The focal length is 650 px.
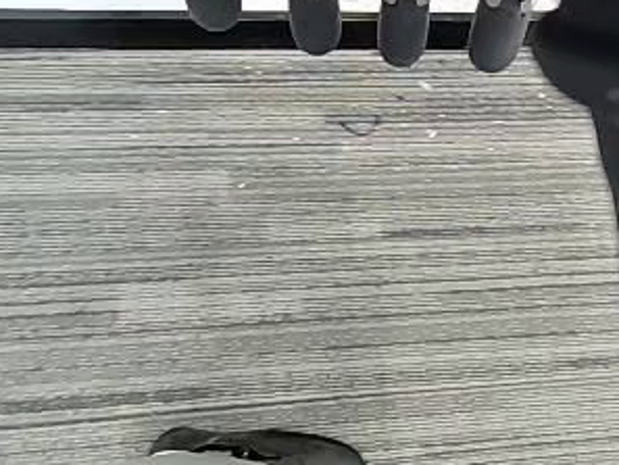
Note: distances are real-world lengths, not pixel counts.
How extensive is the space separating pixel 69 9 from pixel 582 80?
621 mm

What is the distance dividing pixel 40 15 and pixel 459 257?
1.471 feet

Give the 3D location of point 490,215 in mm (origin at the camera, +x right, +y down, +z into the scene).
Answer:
(180, -17, 635)

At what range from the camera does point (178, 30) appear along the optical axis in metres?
0.64

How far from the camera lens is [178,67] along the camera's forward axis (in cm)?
63.8

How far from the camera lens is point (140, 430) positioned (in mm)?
580

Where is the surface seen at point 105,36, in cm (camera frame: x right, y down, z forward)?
(-19.3, -18.8, 63.6)

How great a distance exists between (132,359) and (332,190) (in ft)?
0.77

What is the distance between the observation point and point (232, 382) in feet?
1.94

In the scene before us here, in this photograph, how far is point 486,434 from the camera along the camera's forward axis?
60.0 cm

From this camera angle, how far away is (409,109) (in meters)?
0.65

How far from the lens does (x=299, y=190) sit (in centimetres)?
62.6

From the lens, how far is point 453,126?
0.65m

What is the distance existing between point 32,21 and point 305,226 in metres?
0.32

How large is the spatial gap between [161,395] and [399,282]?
0.767ft

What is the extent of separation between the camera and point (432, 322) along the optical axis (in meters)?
0.61

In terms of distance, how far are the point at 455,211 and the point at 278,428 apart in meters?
0.26

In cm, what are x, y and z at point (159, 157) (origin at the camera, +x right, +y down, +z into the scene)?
(-13.8, -7.1, 62.2)
